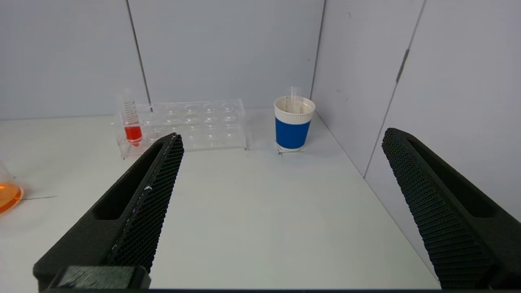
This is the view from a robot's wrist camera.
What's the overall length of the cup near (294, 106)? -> 10.9 centimetres
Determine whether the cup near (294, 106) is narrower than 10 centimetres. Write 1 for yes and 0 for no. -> 1
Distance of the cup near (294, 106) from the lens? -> 52.0 centimetres
